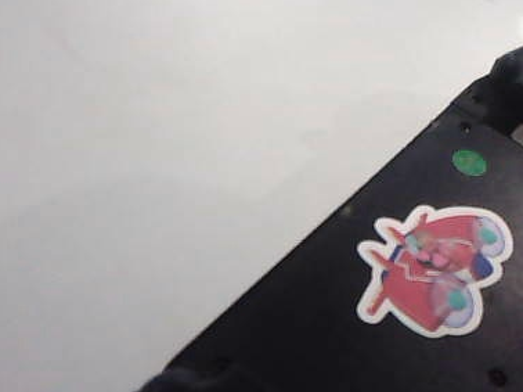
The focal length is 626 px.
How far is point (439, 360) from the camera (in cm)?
13.8
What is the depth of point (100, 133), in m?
0.180
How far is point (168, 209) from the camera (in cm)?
17.2
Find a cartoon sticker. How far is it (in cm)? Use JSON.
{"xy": [432, 270], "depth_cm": 15.4}
